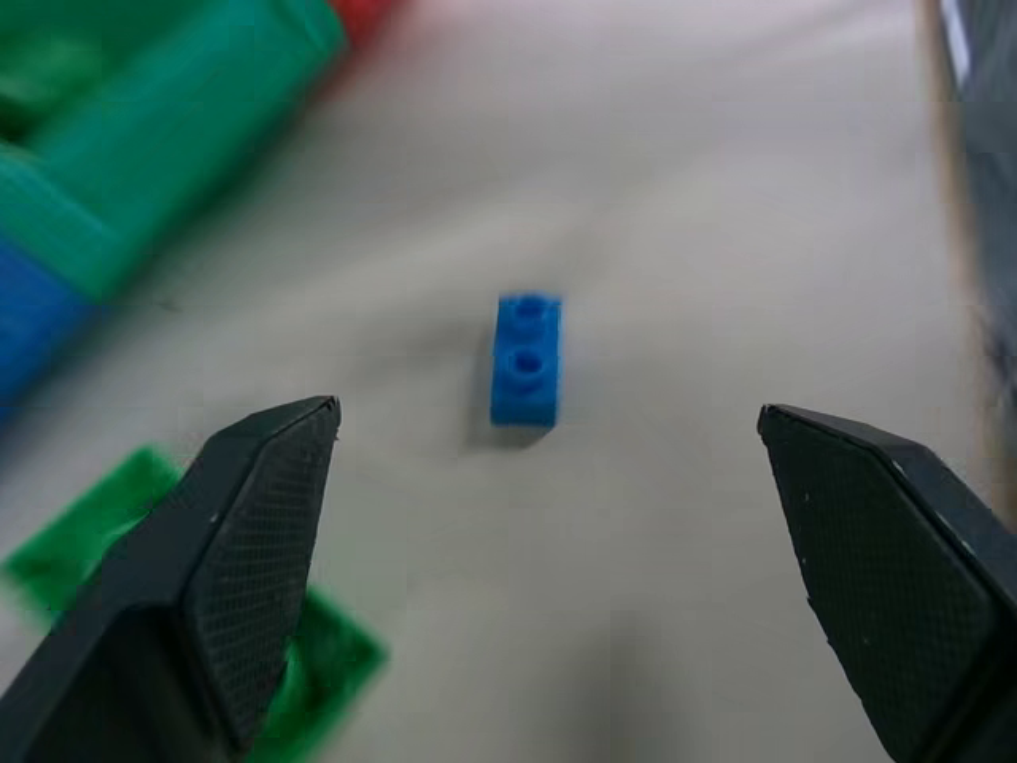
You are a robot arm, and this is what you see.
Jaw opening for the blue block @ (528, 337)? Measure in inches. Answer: 0.7 in
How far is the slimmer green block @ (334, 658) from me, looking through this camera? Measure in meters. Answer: 0.106 m
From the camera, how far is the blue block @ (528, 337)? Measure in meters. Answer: 0.160 m
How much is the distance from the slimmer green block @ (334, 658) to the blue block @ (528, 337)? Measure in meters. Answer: 0.087 m
